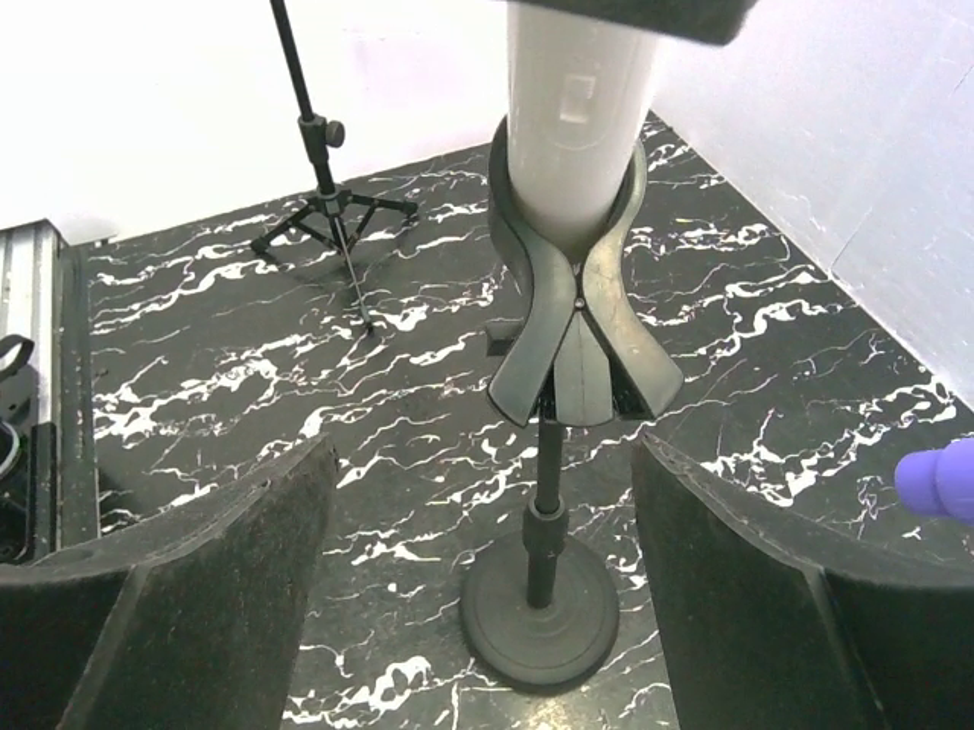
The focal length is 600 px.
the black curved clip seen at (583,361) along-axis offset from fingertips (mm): 27
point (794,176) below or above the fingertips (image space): above
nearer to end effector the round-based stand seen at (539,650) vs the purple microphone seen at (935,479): purple microphone
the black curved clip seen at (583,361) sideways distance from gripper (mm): 28 right
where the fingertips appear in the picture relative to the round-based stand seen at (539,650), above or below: above
